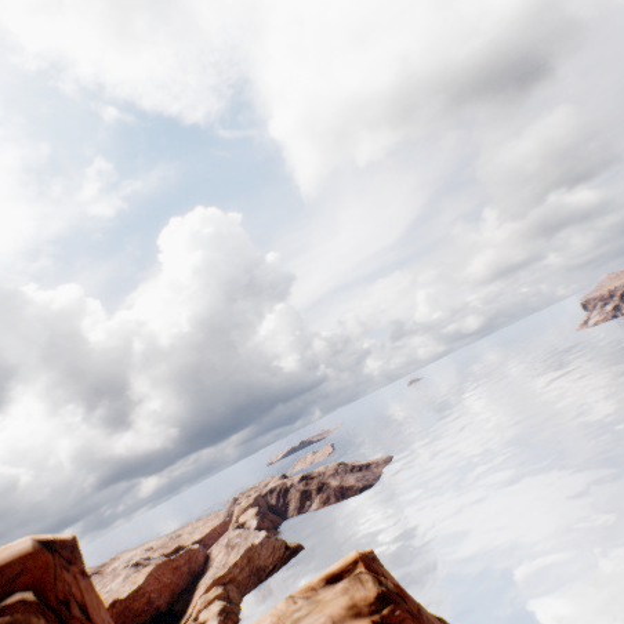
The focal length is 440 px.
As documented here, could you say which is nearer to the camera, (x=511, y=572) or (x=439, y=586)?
(x=511, y=572)

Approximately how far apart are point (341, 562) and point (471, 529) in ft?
164

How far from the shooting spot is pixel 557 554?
48.3 metres

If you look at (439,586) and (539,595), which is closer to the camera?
(539,595)

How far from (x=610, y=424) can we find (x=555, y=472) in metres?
17.4

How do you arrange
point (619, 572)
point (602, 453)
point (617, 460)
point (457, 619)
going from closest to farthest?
1. point (619, 572)
2. point (457, 619)
3. point (617, 460)
4. point (602, 453)

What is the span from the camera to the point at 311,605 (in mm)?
19981

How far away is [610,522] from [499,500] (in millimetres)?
20643

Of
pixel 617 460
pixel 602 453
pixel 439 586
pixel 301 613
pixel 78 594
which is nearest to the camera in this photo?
pixel 78 594

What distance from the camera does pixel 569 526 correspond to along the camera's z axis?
5255 centimetres

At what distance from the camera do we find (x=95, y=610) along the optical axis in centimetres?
762

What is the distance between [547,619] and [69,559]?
47486mm

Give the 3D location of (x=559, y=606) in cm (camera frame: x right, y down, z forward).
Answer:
(2339, 2814, 4021)

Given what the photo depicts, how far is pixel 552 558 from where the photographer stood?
4798 centimetres

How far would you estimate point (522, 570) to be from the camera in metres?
48.3

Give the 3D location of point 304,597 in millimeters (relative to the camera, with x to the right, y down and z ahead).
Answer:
(-405, 14286, 20744)

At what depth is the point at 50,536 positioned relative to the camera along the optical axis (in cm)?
801

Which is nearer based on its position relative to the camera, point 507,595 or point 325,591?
point 325,591

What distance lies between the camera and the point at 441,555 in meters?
60.2

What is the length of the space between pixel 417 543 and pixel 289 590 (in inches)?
966

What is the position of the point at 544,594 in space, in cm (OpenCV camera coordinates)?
(2333, 2866, 4279)

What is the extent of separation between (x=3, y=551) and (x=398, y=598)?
60.8ft

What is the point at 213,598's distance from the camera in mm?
73914
